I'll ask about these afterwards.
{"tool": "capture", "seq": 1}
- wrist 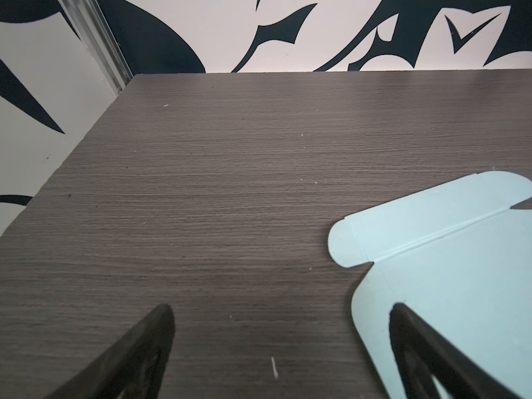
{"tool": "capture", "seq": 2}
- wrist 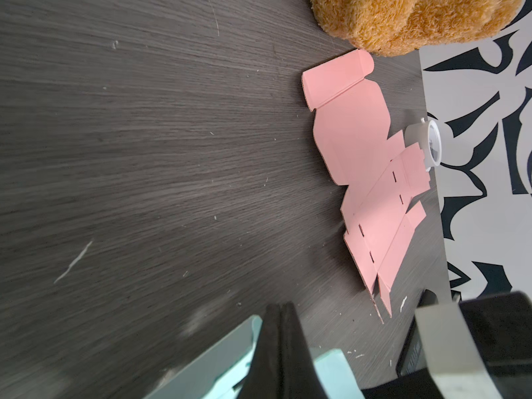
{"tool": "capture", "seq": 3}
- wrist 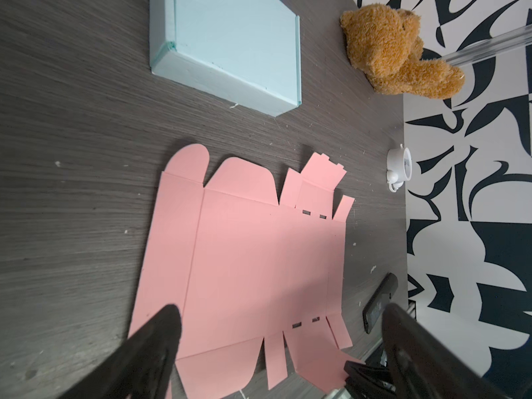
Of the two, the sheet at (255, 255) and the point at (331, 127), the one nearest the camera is the sheet at (255, 255).
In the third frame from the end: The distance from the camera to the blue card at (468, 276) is 15.9 centimetres.
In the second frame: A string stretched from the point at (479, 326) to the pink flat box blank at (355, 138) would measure 24.9 centimetres.
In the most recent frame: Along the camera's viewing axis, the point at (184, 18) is 16.3 centimetres out.
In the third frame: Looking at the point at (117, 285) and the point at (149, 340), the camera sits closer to the point at (149, 340).
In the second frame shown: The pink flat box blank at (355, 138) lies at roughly 30.0 centimetres from the camera.
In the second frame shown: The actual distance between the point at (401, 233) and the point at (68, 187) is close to 43.2 centimetres.
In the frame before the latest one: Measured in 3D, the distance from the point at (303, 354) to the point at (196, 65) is 18.8 centimetres.
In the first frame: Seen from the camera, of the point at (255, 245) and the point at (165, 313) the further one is the point at (255, 245).
